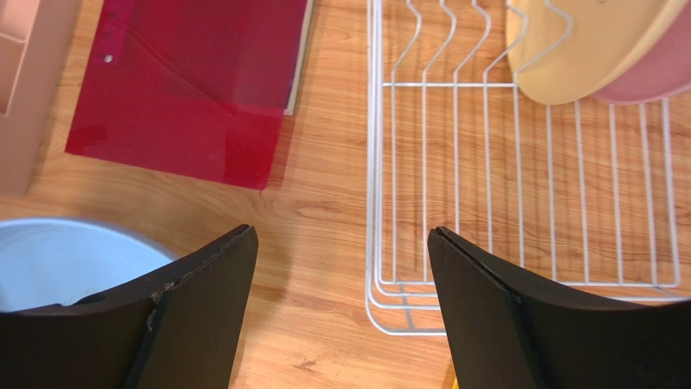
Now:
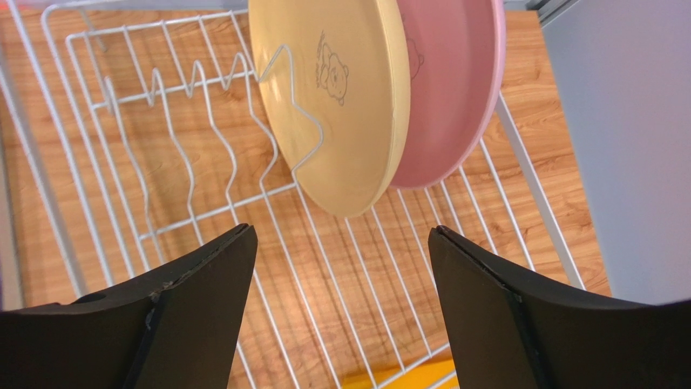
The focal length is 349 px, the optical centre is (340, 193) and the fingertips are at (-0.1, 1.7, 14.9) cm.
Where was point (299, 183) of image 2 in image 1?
[517, 83]
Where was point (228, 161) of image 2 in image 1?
[458, 55]
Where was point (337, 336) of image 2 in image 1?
[498, 231]
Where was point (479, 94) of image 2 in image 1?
out of view
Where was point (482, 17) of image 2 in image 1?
out of view
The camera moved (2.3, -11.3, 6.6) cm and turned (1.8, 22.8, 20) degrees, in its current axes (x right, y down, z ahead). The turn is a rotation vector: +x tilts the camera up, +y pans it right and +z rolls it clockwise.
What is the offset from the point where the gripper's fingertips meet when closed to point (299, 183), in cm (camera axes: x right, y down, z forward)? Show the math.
Same point in image 1: (517, 83)
Lens distortion: small
Without the rotation = (517, 83) rotated by (-1.8, -22.8, -20) degrees = (326, 78)
Disparity in y = 78 - 183 = -105 px
Pixels from centre = 78 - 193 = -115 px
Depth = (focal length × move down - pixels from centre × move ahead) / disparity = (349 × (-11.3) - (-115) × 6.6) / (-105) = (-3943.7 - (-759)) / (-105) = -3184.7 / (-105) = 30.3 cm
Right of the camera = (x - centre x) × depth / focal length = (299 - 340) × 30.3 / 349 = -3.6 cm
Down from the camera = (y - centre y) × depth / focal length = (183 - 193) × 30.3 / 349 = -0.9 cm
Offset = (right, down, depth) - fingertips = (-3.6, -0.9, 30.3) - (-0.1, 1.7, 14.9) = (-3.5, -2.6, 15.4) cm
Would the fingertips close on that exact spot? no
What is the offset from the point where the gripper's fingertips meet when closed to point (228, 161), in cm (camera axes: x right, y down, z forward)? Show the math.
Same point in image 1: (458, 55)
Lens distortion: small
Without the rotation = (458, 55) rotated by (-1.8, -22.8, -20) degrees = (267, 64)
Disparity in y = 64 - 161 = -97 px
Pixels from centre = 64 - 193 = -129 px
Depth = (focal length × move down - pixels from centre × move ahead) / disparity = (349 × (-11.3) - (-129) × 6.6) / (-97) = (-3943.7 - (-851.4)) / (-97) = -3092.3 / (-97) = 31.9 cm
Right of the camera = (x - centre x) × depth / focal length = (228 - 340) × 31.9 / 349 = -10.2 cm
Down from the camera = (y - centre y) × depth / focal length = (161 - 193) × 31.9 / 349 = -2.9 cm
Offset = (right, down, depth) - fingertips = (-10.2, -2.9, 31.9) - (-0.1, 1.7, 14.9) = (-10.1, -4.6, 17.0) cm
Would the fingertips close on that exact spot? no
